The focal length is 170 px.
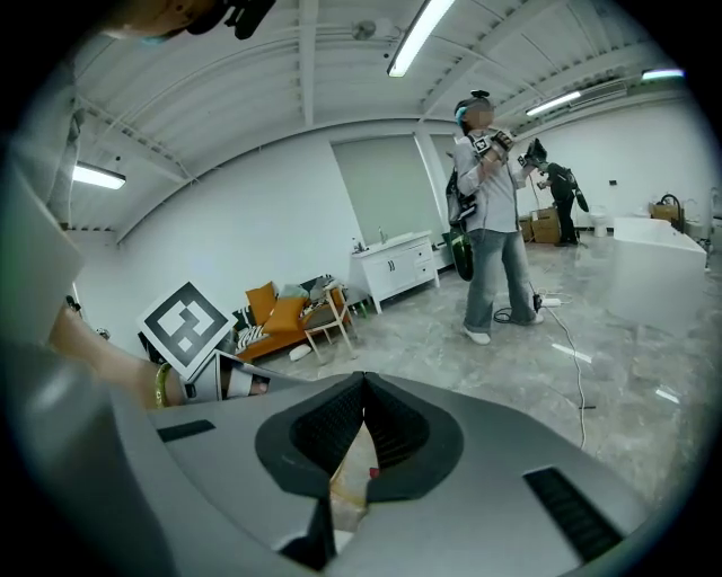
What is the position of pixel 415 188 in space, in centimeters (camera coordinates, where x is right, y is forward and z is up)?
(85.0, 251.7, 170.1)

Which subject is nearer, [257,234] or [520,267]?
[520,267]

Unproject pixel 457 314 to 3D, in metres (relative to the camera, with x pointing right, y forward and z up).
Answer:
(0.891, 1.505, -0.235)

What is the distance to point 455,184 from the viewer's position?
2.889 ft

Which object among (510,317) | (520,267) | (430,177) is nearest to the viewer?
(520,267)

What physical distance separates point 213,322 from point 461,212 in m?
1.173

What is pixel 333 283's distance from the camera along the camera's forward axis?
1346 mm

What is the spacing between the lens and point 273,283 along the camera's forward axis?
2.174m

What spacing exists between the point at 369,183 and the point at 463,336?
2372mm

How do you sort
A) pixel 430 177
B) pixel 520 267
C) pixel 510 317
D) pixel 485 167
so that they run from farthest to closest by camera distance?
pixel 430 177 → pixel 510 317 → pixel 520 267 → pixel 485 167

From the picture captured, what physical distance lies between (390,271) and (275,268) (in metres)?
1.536

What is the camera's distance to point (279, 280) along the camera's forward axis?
2185 millimetres

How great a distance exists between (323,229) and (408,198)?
1.469 m

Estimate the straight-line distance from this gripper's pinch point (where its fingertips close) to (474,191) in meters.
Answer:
1.068

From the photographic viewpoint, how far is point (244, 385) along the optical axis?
0.117 meters

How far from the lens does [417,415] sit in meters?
0.065

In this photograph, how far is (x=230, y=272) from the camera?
1985 millimetres

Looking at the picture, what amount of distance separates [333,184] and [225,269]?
1929 millimetres

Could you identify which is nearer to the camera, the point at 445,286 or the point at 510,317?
the point at 510,317

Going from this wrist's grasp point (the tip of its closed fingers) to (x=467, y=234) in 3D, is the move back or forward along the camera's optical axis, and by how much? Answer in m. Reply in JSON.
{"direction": "forward", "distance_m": 0.820}

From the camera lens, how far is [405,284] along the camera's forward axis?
2150 millimetres

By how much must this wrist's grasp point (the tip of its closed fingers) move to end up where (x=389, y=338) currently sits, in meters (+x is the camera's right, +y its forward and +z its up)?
(0.243, 1.446, -0.400)

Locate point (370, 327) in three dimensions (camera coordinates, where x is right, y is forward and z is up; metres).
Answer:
(0.067, 1.880, -0.415)

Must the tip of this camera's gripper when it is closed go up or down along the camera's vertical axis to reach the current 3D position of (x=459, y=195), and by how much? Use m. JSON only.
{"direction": "up", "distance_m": 0.633}

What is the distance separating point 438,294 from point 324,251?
5.321ft

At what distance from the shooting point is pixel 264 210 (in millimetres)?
1963
